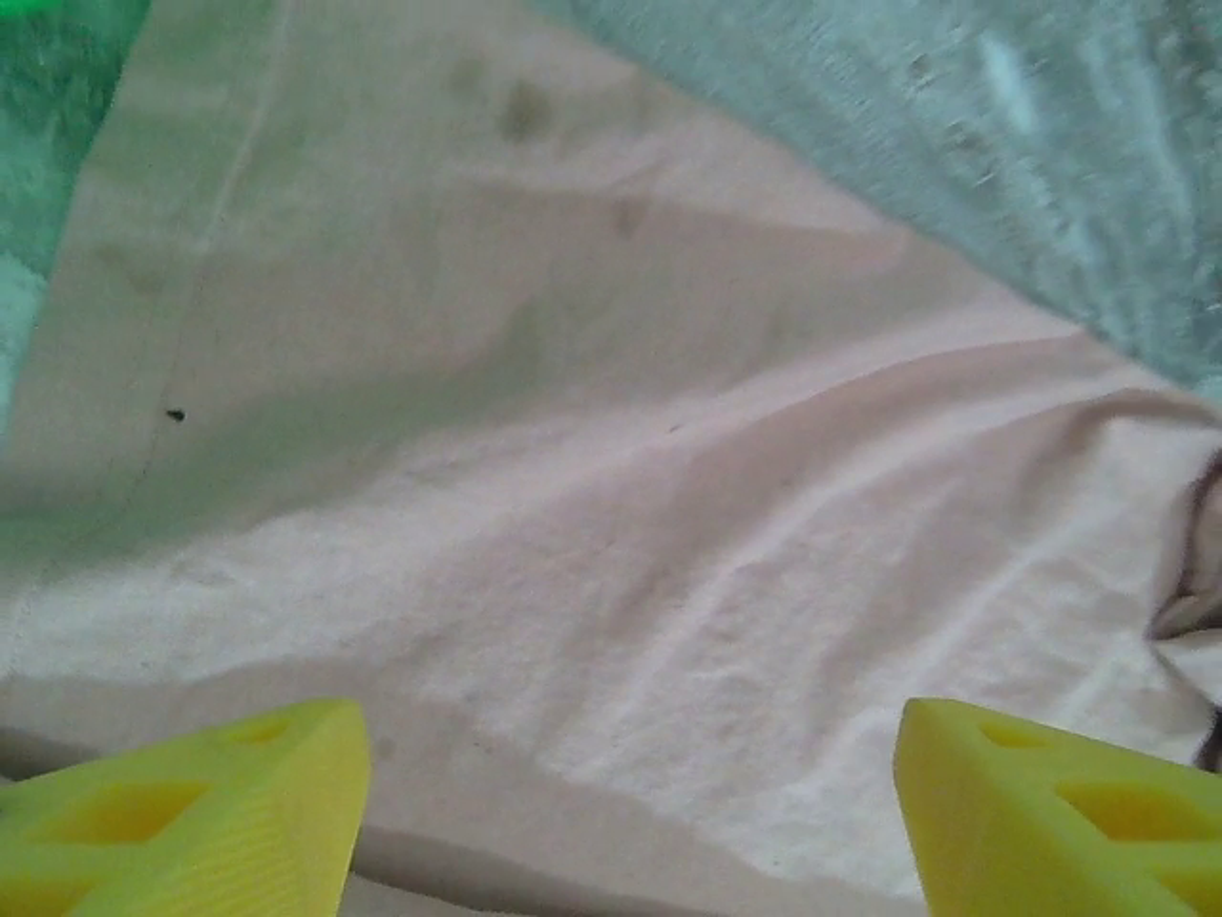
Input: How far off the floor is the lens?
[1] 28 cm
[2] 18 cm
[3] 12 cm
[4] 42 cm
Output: 2
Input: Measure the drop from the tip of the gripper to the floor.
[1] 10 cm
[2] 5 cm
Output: 1
